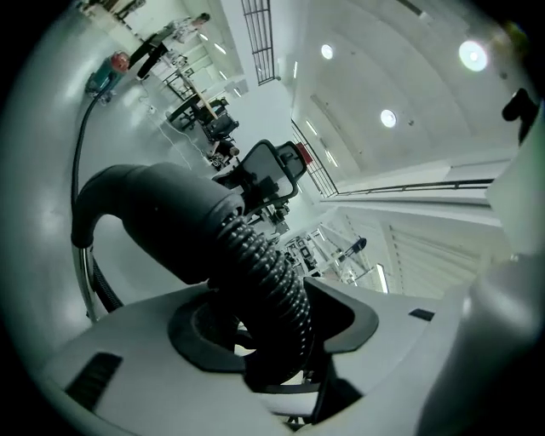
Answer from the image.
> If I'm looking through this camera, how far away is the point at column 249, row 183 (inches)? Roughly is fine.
40
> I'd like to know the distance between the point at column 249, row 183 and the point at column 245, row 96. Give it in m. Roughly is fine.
5.75
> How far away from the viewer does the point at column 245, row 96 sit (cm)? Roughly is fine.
417
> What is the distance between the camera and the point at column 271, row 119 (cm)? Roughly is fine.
425
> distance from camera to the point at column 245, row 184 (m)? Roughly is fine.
0.98
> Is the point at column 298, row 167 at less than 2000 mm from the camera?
Yes.
